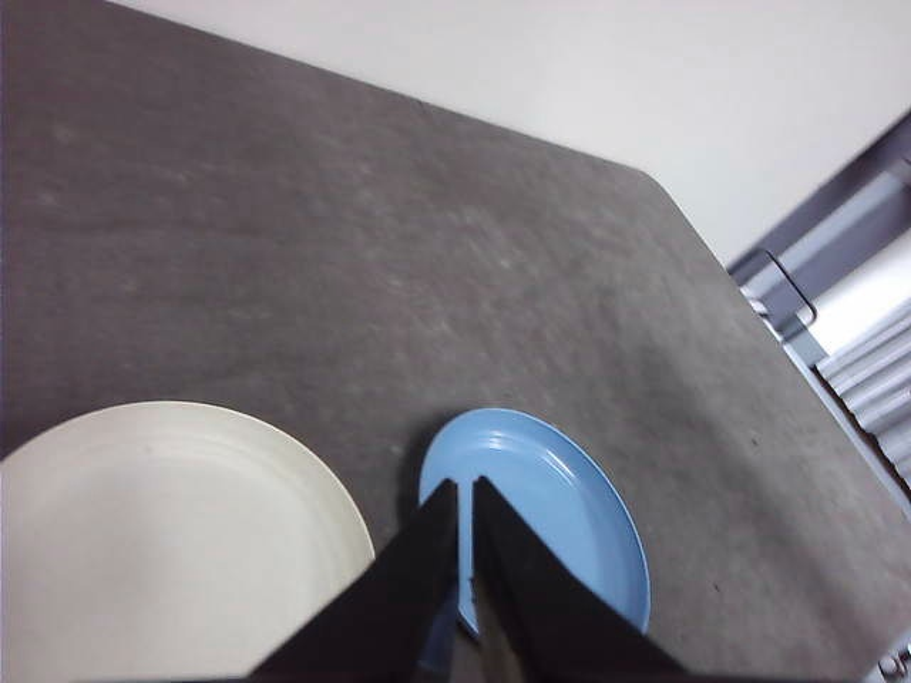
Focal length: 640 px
Input: Needed: the hand-frame displacement taking the fingertips to the white plate seen at [178, 534]. Reply in plain English.
Output: The hand-frame displacement from the fingertips to the white plate seen at [178, 534] is 15.4 cm left, 14.5 cm down and 18.2 cm forward.
Input: How far is the blue plate seen at [545, 475] in front of your fingers, counting only the gripper's forward direction? Reply in plain English.
Output: For the fingertips to be even with the blue plate seen at [545, 475], the arm must advance 35.3 cm.
Input: What lateral offset do the fingertips have to make up to be aligned with the blue plate seen at [545, 475]? Reply in plain English.
Output: The off-center distance of the blue plate seen at [545, 475] from the gripper centerline is 6.4 cm right.
